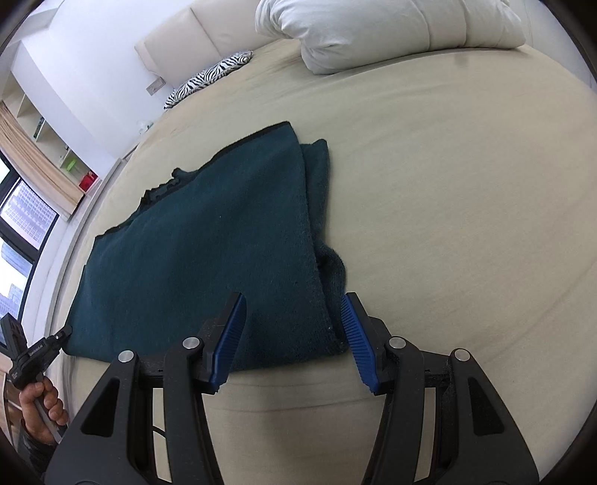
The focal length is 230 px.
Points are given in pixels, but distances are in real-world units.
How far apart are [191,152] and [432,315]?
553 millimetres

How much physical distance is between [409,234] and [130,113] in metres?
2.332

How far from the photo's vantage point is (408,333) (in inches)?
4.56

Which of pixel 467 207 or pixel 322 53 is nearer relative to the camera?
pixel 467 207

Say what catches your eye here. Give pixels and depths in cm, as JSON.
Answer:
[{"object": "garment", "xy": [209, 238], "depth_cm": 20.5}]

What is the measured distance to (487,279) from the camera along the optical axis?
107 millimetres

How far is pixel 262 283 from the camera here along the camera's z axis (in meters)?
0.158

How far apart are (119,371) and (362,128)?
0.313 meters

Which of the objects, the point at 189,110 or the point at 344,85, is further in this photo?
the point at 189,110

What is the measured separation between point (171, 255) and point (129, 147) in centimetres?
205.0

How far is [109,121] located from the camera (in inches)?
54.88

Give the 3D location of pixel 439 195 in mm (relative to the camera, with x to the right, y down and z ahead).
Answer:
(121, -37, 158)

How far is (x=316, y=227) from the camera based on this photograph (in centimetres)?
17.5

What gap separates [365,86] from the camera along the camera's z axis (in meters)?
0.325

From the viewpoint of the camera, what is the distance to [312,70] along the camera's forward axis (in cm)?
41.2

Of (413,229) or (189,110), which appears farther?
(189,110)

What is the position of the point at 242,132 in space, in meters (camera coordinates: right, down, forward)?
(-0.096, -0.217, 0.421)

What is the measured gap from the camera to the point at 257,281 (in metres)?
0.161
